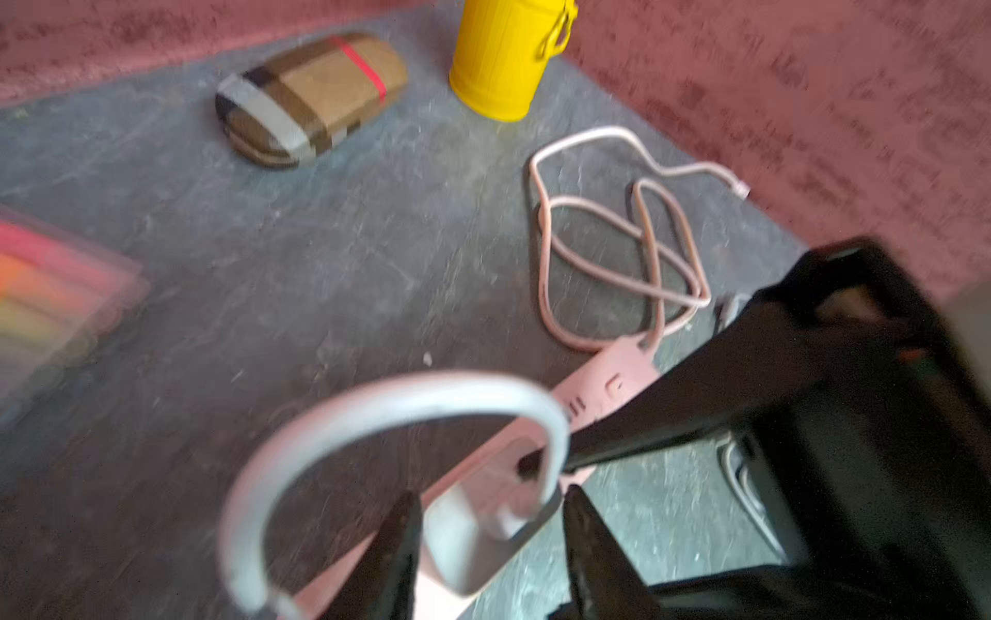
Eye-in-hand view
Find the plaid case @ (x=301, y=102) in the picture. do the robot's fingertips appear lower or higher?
lower
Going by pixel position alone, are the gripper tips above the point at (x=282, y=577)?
yes
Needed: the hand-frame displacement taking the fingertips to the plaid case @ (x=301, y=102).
130 mm left, 98 mm up, 209 mm forward
